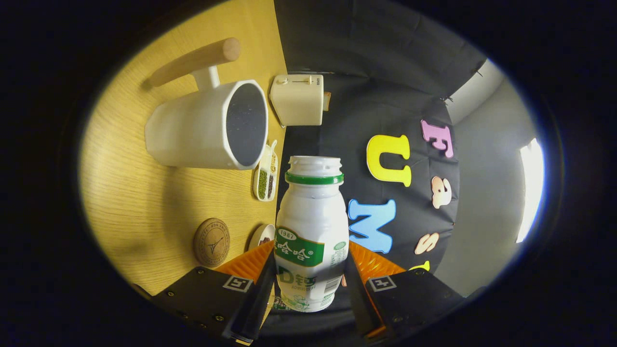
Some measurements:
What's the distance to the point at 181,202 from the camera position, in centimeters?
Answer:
12.8 cm
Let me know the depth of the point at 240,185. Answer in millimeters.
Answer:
284 mm
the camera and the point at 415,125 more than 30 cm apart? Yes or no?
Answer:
Yes
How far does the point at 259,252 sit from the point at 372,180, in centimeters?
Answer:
71.2 cm
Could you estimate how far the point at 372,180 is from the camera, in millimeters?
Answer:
732 mm
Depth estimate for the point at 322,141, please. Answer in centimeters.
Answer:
74.3 cm
